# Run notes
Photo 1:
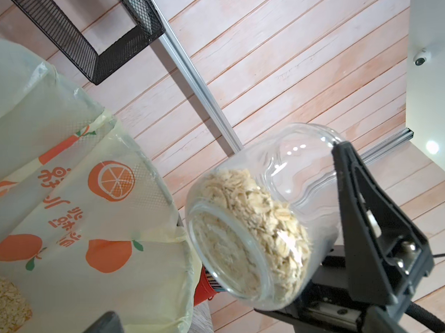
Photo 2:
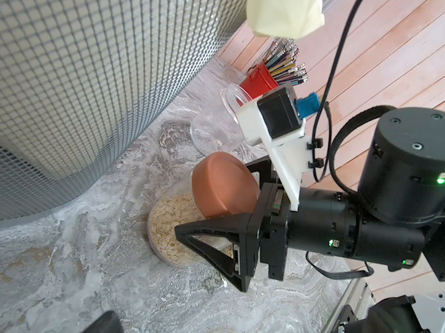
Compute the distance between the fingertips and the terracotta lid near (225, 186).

About 14.0cm.

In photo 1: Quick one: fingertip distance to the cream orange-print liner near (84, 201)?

About 27.3cm.

